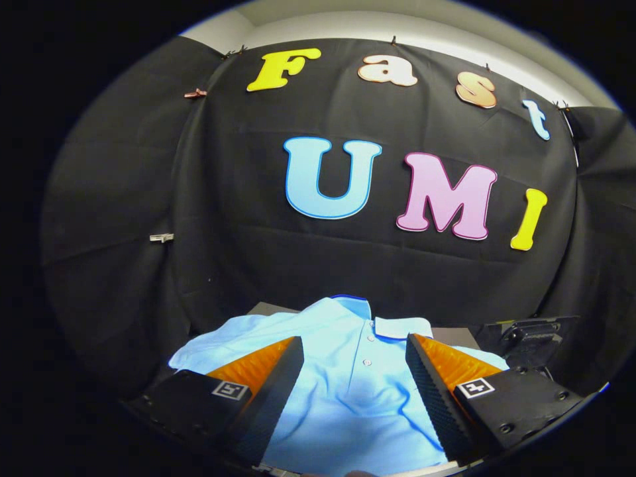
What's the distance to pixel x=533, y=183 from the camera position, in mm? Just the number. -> 538
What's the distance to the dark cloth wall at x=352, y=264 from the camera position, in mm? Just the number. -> 744
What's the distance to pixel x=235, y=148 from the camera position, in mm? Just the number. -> 743
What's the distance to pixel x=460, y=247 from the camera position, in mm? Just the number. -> 662
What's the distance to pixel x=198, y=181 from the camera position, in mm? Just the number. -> 794
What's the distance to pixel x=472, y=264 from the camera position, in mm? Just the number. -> 663
